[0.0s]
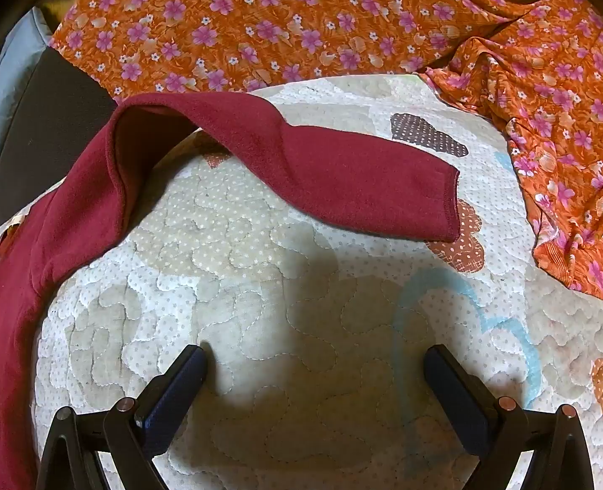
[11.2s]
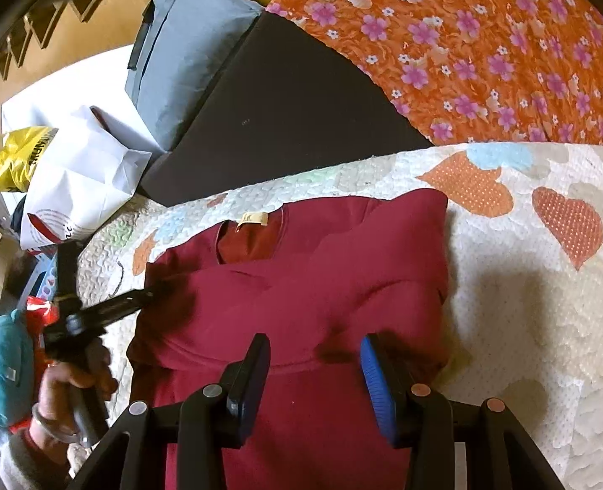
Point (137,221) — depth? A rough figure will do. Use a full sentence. The distance from the camera to point (137,221) is 24 in.
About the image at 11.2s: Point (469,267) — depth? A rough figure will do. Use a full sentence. Looking through the camera, point (469,267) is about 7 in away.
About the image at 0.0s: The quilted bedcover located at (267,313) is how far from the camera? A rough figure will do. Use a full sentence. Relative to the camera, the quilted bedcover located at (267,313) sits at a depth of 4 in.
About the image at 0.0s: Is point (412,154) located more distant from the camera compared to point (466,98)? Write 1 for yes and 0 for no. 0
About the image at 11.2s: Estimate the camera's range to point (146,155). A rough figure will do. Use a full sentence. The camera sees point (146,155) at a depth of 24 in.
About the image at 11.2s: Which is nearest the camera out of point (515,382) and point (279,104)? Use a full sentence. Of point (515,382) and point (279,104), the camera is closer to point (515,382).
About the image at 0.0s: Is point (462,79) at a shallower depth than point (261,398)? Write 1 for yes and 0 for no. 0
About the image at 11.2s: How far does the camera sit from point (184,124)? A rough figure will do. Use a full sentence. The distance between the camera and point (184,124) comes out to 16 in.
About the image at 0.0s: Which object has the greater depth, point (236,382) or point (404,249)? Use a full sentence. Between point (236,382) and point (404,249), the greater distance from the camera belongs to point (404,249).
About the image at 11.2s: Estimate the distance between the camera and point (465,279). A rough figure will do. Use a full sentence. By my estimate, point (465,279) is 7 in from the camera.
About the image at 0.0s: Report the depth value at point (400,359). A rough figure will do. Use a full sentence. Point (400,359) lies at roughly 3 in from the camera.
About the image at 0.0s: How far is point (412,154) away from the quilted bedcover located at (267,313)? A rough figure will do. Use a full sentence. A straight line from point (412,154) to the quilted bedcover located at (267,313) would be 5 in long.
